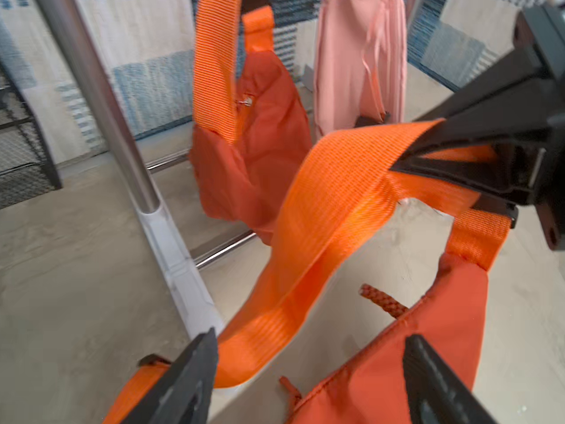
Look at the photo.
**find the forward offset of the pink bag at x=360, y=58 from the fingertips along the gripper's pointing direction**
About 36.7 centimetres.

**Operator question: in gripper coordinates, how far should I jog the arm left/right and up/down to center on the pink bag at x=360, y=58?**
Shift 6.5 centimetres right and 4.5 centimetres up.

